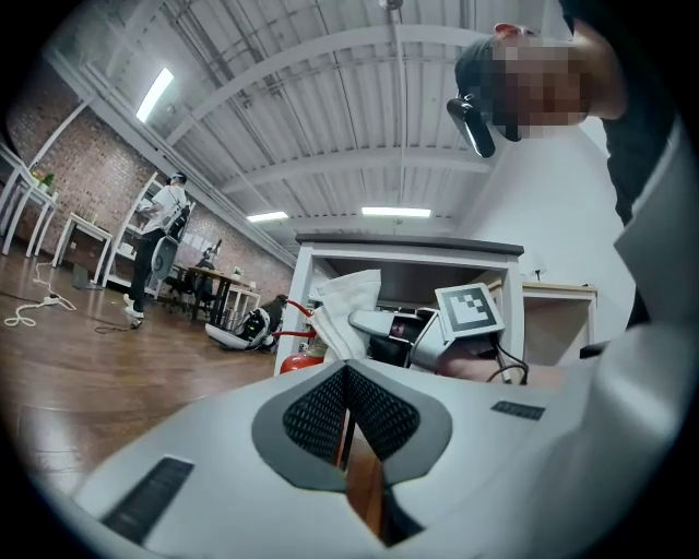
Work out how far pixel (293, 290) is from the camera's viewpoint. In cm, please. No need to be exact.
54

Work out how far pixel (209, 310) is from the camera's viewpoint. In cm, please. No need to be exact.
257

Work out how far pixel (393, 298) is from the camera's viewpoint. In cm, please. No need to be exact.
139

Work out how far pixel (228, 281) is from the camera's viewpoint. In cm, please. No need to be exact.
207

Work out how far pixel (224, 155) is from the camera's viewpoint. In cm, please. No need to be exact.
228

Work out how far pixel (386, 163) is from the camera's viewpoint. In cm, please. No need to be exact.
209

